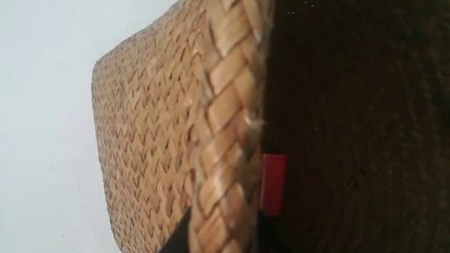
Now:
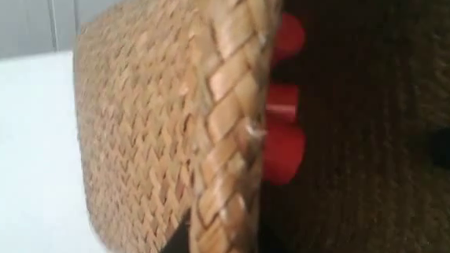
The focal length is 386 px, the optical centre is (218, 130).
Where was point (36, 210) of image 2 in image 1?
[28, 127]
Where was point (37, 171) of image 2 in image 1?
[32, 81]
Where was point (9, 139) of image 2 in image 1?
[1, 37]
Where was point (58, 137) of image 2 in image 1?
[60, 44]
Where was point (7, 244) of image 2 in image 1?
out of view
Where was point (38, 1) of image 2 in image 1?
out of view
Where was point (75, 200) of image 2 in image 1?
[74, 122]
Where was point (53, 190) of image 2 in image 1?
[49, 106]
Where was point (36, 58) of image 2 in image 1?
out of view
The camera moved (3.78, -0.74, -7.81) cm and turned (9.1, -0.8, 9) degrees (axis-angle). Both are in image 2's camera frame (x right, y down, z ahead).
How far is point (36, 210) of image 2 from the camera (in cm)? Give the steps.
In image 1: (28, 127)
Lens distortion: small
Corrected for the turn = (28, 127) rotated by (-9.1, 0.8, -9) degrees = (38, 218)
Parallax in y = 218 - 210 = 8 px, too small to triangulate
Depth ≈ 48.0 cm
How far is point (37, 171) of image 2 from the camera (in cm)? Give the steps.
In image 1: (32, 81)
Lens distortion: small
Corrected for the turn = (32, 81) rotated by (-9.1, 0.8, -9) degrees = (38, 171)
Parallax in x = 38 - 37 = 1 px, too small to triangulate
Depth ≈ 52.0 cm
